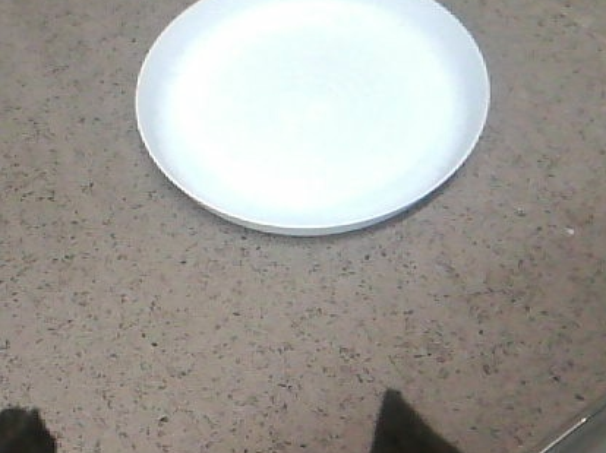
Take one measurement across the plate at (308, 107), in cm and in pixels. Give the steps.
Actual size: about 18.2 cm
Opposite edges: (136, 107), (488, 107)
Apparent size = 488 - 136 = 352 px
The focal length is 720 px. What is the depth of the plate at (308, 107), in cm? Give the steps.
Distance from the camera = focal length * actual size / apparent size = 720 * 18.2 / 352 = 37.2 cm
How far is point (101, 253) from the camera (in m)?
0.360
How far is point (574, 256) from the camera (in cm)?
33.1
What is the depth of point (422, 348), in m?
0.317
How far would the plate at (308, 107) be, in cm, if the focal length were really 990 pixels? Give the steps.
Distance from the camera = focal length * actual size / apparent size = 990 * 18.2 / 352 = 51.2 cm
